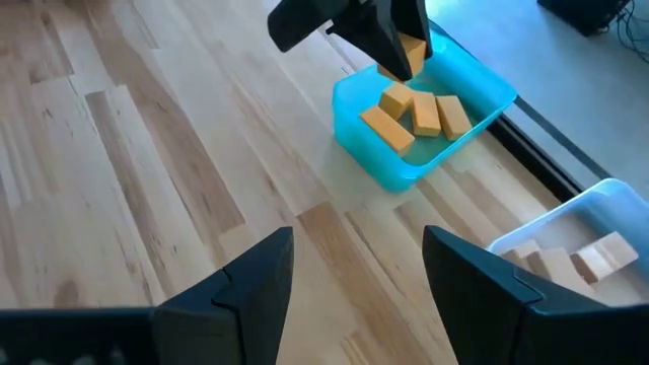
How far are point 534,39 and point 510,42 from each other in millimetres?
208

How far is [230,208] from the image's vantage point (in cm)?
32.4

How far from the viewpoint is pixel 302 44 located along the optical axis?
18.41 inches

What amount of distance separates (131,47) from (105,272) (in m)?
0.295

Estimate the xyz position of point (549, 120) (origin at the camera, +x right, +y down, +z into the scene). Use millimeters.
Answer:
(1179, -342, 1763)

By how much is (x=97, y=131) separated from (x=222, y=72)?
6.17 inches

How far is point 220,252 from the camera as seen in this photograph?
30.0cm

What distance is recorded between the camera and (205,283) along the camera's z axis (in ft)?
0.223

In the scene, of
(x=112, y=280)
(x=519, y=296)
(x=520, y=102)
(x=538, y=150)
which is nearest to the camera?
(x=519, y=296)

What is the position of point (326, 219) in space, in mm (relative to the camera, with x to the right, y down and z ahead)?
(-5, 37, 332)

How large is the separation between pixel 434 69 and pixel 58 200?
45.3 cm

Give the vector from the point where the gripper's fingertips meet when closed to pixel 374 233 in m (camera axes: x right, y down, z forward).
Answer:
(0.033, 0.032, 0.222)

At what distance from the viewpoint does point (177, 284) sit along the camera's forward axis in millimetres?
281

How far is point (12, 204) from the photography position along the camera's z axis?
0.970 ft

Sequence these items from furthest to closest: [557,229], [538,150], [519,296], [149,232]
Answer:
1. [538,150]
2. [557,229]
3. [149,232]
4. [519,296]

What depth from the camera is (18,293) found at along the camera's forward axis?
26.0 centimetres

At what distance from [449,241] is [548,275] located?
0.262 m

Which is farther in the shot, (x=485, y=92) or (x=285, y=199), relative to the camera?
(x=485, y=92)

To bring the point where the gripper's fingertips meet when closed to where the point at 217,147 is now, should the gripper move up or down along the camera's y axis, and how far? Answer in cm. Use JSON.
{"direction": "up", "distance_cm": 5.8}

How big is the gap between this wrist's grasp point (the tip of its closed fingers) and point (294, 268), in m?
0.208

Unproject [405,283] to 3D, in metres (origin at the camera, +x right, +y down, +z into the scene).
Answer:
(0.070, 0.095, 0.310)

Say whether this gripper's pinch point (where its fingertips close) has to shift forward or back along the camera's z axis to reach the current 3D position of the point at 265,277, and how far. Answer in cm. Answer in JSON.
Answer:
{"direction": "back", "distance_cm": 3.5}

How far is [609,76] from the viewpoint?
204.8 cm

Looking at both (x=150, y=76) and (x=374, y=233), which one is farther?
(x=150, y=76)

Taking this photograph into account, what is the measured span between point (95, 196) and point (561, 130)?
2.051 meters

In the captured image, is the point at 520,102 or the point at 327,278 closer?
the point at 327,278

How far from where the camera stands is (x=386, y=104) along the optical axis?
401mm
